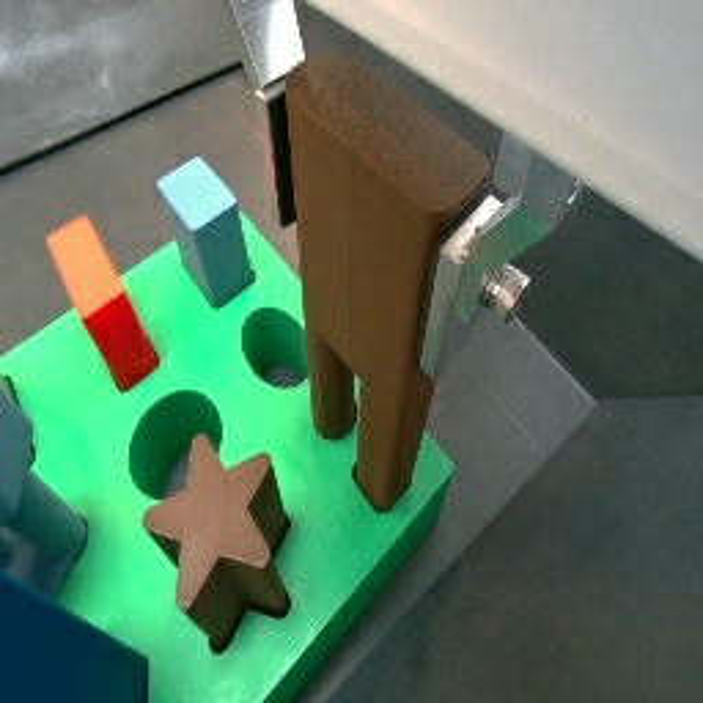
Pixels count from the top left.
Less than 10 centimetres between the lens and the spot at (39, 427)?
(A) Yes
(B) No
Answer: B
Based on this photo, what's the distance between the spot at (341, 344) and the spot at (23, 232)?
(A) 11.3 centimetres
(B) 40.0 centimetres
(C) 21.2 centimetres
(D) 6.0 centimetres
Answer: B
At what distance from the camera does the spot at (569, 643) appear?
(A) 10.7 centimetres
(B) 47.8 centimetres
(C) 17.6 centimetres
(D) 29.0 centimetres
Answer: C
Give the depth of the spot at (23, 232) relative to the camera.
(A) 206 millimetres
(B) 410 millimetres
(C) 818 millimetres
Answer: B
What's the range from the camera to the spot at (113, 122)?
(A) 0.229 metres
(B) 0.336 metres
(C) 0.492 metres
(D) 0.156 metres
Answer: C
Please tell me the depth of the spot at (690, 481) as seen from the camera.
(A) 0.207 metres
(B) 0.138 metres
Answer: A
